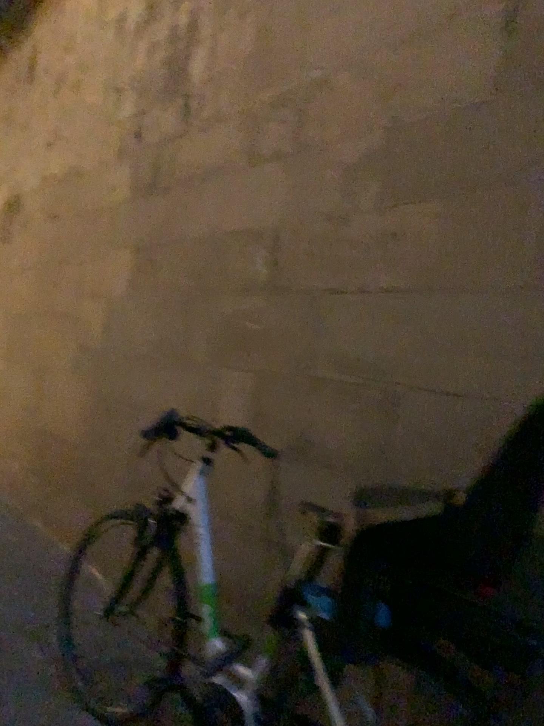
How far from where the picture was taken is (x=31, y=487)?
3.95 meters

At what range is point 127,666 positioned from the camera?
7.68ft

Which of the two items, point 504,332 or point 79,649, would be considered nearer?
point 504,332

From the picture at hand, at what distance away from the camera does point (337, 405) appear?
198cm

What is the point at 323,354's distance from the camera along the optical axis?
2066mm

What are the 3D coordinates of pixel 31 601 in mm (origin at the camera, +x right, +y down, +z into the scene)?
(-1122, 1151, 2834)

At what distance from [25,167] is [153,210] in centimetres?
223

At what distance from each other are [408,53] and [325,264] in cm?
71

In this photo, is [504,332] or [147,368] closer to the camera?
[504,332]

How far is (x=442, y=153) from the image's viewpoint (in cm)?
178

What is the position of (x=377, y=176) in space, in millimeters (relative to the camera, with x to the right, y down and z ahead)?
(344, -582, 1968)

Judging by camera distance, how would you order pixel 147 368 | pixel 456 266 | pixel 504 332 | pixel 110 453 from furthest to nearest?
1. pixel 110 453
2. pixel 147 368
3. pixel 456 266
4. pixel 504 332

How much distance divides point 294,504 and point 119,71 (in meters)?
2.86

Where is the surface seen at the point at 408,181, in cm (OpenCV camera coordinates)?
(42, -53, 187)

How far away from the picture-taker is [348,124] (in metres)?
2.09

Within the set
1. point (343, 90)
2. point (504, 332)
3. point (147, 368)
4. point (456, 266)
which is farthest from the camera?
point (147, 368)

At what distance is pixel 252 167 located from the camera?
249 cm

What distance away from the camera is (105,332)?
3355mm

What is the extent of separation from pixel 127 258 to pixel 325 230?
58.1 inches

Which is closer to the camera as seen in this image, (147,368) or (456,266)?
(456,266)

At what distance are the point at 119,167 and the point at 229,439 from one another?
1994mm

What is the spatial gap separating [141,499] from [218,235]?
4.17 ft

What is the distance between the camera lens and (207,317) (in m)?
2.62
